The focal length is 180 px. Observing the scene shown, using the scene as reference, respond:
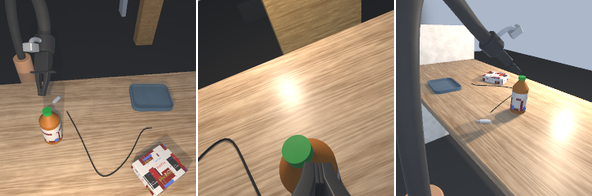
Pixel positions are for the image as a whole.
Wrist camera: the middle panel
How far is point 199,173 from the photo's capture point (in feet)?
1.249

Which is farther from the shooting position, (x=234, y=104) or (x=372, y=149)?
(x=234, y=104)

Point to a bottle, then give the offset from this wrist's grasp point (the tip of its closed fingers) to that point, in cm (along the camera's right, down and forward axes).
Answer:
(301,154), offset (-1.0, -0.1, 4.2)

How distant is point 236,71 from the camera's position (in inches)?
76.49

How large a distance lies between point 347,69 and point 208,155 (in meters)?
0.379

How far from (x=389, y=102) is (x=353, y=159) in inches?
5.66

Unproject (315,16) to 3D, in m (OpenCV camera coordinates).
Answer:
(0.133, -0.559, 1.232)

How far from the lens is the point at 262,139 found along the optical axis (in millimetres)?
390

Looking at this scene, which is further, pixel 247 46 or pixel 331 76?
pixel 247 46

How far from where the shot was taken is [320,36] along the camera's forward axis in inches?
53.19

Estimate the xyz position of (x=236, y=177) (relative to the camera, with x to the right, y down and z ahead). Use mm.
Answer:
(-113, 152, 352)

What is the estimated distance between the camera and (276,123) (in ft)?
1.332

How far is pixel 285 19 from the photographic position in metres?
1.193

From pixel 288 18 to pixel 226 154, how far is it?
1.031m

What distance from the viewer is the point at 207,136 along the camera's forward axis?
437 mm

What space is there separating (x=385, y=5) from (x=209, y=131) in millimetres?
2258

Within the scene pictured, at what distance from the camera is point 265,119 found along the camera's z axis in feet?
1.387

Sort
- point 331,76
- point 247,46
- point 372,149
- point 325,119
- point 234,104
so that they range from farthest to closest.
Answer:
1. point 247,46
2. point 234,104
3. point 331,76
4. point 325,119
5. point 372,149
